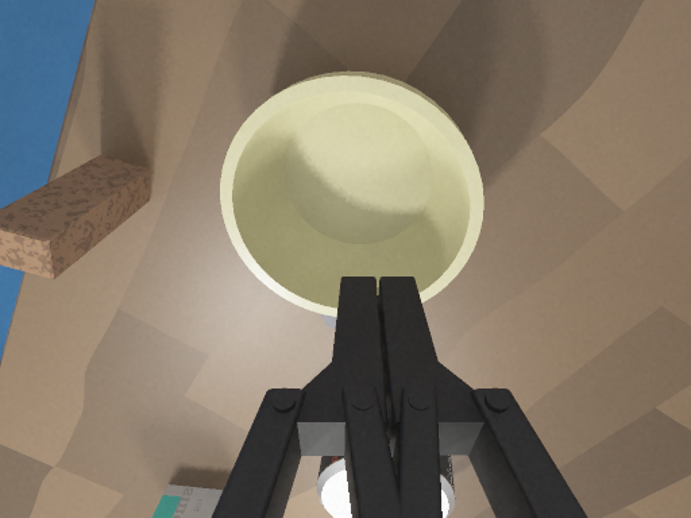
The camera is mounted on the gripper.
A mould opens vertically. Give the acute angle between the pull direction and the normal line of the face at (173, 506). About 90 deg
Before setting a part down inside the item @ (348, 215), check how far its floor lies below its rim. About 37 mm
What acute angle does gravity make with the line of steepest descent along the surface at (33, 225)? About 0 deg
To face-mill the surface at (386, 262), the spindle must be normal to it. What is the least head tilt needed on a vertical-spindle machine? About 63 deg
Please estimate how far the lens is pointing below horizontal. About 58 deg
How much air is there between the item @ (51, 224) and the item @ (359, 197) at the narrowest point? About 49 mm
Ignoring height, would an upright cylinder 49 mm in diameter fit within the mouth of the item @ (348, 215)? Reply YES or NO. YES
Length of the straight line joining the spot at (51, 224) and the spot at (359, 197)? About 120 mm
